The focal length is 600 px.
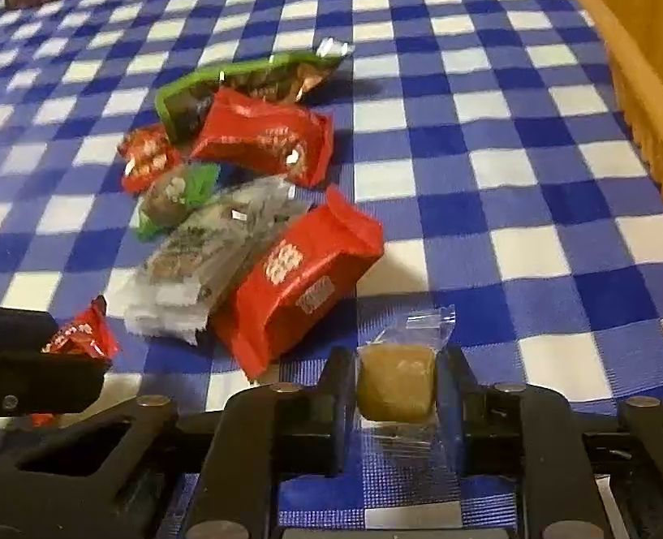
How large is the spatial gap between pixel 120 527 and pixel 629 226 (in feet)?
0.75

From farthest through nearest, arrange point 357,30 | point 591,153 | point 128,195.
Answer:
point 357,30
point 128,195
point 591,153

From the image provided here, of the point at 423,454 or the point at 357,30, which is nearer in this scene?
the point at 423,454

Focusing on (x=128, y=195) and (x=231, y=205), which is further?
(x=128, y=195)

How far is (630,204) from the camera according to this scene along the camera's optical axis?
23.8cm

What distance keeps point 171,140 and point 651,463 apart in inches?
11.03

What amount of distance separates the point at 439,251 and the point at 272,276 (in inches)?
2.75

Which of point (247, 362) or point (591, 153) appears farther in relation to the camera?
point (591, 153)

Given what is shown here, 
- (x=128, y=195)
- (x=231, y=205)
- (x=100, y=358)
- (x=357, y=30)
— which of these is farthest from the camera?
(x=357, y=30)

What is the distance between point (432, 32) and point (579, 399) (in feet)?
0.91

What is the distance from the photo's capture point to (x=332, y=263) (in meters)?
0.20

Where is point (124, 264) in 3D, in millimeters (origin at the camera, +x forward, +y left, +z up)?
(260, 92, 1)

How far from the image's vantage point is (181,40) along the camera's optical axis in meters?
0.42

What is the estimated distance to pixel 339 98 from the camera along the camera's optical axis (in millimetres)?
328

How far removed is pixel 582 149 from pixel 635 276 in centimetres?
8.5

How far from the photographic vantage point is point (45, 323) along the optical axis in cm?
18.4

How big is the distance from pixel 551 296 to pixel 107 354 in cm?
15.4

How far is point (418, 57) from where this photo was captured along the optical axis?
35.3 centimetres

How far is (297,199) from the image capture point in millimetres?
262

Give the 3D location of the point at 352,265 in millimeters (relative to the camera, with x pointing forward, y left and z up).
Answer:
(202, -7, 1)

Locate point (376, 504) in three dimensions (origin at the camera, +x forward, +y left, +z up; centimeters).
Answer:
(16.8, -1.2, -6.9)

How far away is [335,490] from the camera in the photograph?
173 mm

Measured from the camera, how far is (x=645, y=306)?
7.89 inches
